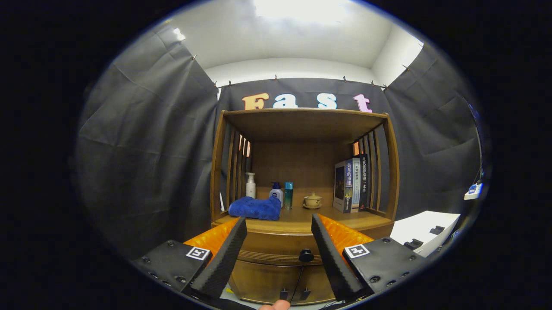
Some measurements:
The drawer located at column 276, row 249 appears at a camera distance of 310 mm.
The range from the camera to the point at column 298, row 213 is 525 mm.
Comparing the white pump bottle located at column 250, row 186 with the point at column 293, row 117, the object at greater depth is the white pump bottle located at column 250, row 186.
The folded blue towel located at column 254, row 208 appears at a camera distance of 411 mm.
